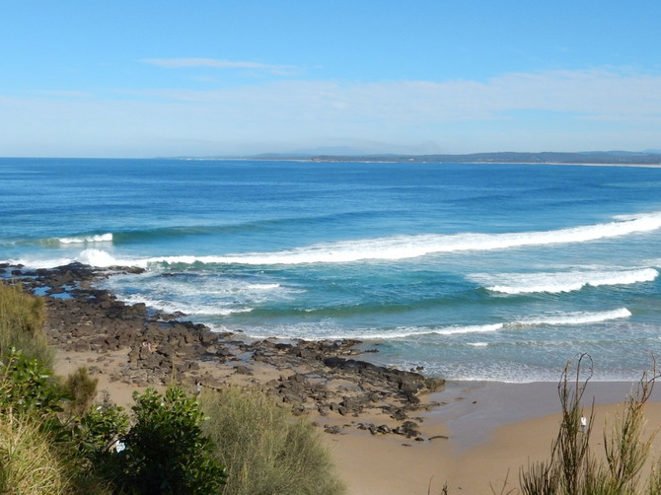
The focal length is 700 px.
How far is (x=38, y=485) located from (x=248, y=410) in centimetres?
496

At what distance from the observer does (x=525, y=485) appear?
3638mm

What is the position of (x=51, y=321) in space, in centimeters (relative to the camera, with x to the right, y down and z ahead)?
(-859, 233, 2235)

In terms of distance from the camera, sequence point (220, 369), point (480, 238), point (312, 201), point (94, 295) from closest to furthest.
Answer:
point (220, 369) → point (94, 295) → point (480, 238) → point (312, 201)

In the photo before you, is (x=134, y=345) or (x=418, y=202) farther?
(x=418, y=202)

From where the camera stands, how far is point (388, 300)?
82.8 ft

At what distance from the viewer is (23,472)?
14.2ft

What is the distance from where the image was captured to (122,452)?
21.4 feet

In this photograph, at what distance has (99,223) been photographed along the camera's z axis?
47279 millimetres

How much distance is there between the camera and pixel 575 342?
19394 millimetres

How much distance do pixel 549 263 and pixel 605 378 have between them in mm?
15906

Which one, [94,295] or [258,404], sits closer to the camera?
[258,404]

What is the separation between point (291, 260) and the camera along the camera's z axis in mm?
33536

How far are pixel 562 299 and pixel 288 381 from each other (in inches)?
484

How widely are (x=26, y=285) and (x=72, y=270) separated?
3.28 meters

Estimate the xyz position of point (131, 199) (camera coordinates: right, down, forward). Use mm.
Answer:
(-18519, -4420, 67566)

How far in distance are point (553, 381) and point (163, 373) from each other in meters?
9.48

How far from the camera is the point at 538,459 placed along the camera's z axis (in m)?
12.0

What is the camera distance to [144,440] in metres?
6.55

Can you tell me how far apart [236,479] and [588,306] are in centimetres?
1854

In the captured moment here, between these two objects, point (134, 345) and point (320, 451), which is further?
point (134, 345)

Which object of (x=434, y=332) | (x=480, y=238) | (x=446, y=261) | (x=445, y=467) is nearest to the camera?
(x=445, y=467)

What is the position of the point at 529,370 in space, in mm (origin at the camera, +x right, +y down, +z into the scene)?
(5010, 3097, 17347)
